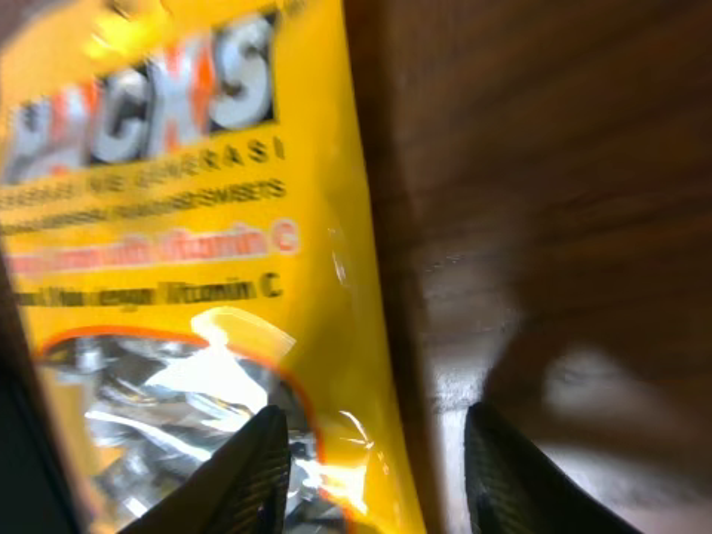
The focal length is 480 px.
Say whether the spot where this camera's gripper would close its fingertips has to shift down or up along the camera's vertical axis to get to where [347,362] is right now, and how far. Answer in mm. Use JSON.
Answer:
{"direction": "up", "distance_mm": 17}

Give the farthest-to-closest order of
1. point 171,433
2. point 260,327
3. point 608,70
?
point 171,433 → point 260,327 → point 608,70

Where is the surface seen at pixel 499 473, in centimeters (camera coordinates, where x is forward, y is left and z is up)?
(7.2, -2.2, -3.1)

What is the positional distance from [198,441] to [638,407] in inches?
3.44

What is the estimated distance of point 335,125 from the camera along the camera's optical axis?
8.0cm

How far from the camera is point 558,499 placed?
6.2cm

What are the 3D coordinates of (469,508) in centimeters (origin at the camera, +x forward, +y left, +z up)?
(9.2, -2.2, -4.7)

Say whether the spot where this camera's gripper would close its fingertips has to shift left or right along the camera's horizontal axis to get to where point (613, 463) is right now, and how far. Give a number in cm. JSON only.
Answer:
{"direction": "right", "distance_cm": 4.3}

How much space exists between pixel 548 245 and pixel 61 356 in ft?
0.361

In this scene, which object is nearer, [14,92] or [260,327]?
[260,327]

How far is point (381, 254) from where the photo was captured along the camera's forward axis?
0.095m

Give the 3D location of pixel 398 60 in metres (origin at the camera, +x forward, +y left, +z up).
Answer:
(0.081, -0.007, 0.035)

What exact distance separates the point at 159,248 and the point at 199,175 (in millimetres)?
17

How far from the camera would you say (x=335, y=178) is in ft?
0.268

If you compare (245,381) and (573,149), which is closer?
(573,149)

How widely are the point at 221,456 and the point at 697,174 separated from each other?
80mm

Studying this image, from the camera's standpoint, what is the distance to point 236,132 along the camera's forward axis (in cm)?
8.5

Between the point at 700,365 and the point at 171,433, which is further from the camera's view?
the point at 171,433

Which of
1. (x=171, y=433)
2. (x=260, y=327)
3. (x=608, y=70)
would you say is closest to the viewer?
(x=608, y=70)

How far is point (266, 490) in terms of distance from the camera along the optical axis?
0.256 ft

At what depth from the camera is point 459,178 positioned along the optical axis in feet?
0.270

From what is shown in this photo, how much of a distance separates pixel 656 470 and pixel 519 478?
3.2cm

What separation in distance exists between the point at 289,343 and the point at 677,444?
0.067m

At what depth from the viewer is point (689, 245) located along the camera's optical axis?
68mm

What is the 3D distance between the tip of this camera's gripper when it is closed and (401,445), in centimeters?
0.6

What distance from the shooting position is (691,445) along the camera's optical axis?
76 millimetres

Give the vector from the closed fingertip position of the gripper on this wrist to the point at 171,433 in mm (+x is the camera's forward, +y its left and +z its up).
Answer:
(14, 44, -3)
